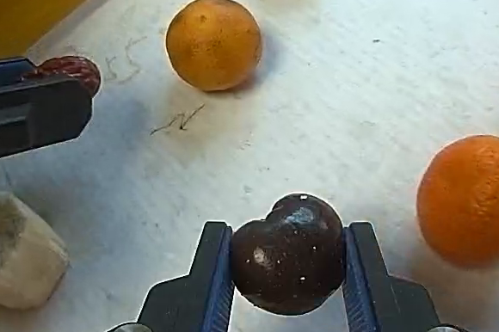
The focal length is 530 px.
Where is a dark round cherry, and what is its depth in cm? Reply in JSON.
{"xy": [288, 255], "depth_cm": 11.1}
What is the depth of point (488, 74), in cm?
17.4
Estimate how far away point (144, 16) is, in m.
0.207
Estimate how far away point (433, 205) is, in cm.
13.4
